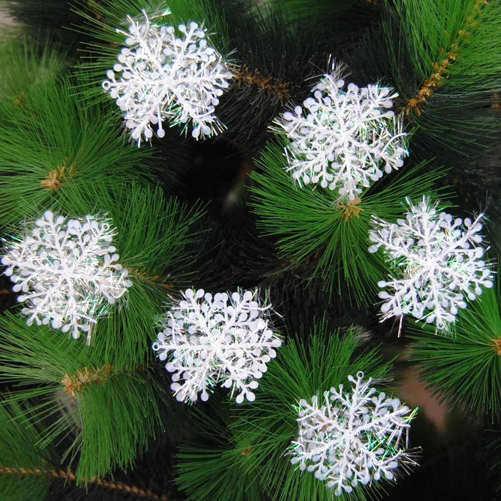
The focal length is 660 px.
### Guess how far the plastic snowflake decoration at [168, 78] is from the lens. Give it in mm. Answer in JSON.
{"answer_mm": 385}

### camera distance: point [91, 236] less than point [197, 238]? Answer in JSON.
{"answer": true}

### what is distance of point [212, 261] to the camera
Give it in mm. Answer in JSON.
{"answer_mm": 492}

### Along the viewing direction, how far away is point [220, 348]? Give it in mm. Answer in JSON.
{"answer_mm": 399}

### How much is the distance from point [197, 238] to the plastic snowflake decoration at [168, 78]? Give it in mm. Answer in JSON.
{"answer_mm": 142}

